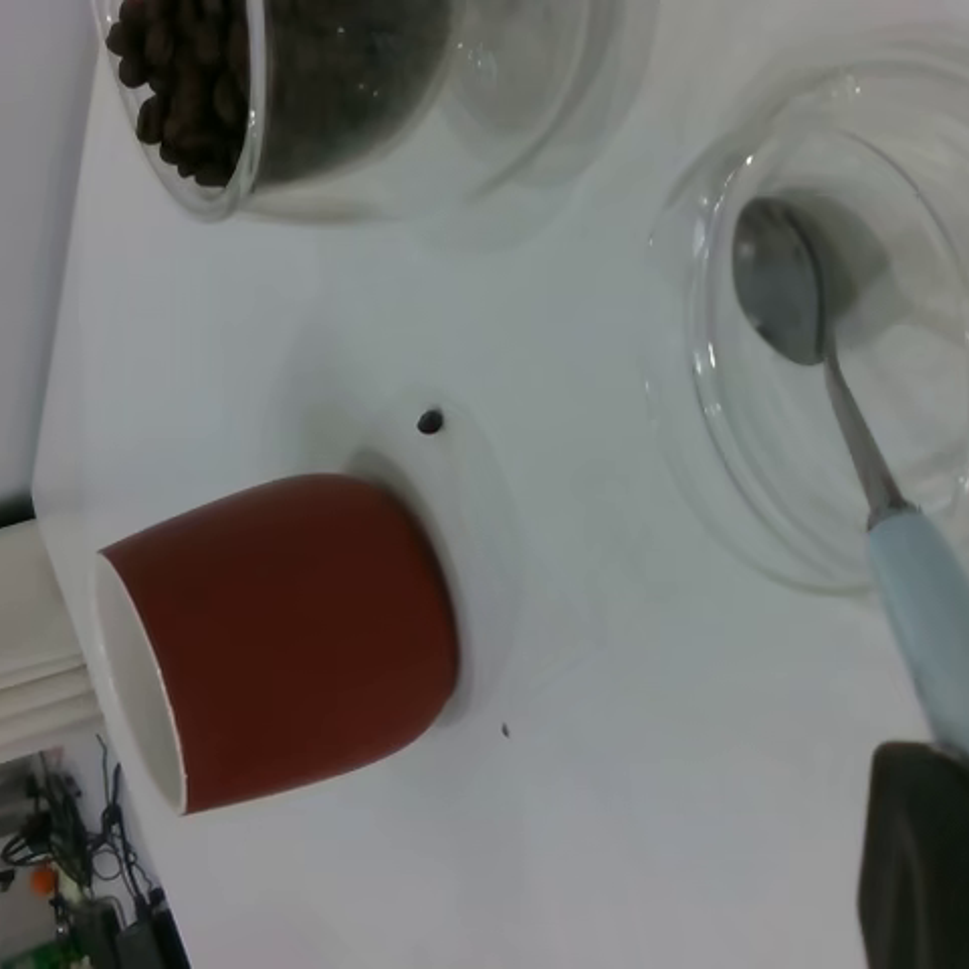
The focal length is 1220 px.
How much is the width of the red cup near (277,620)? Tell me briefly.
The width across the red cup near (277,620) works out to 11.0 cm.
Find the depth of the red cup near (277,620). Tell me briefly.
In camera coordinates, the red cup near (277,620) has a depth of 33.8 cm.
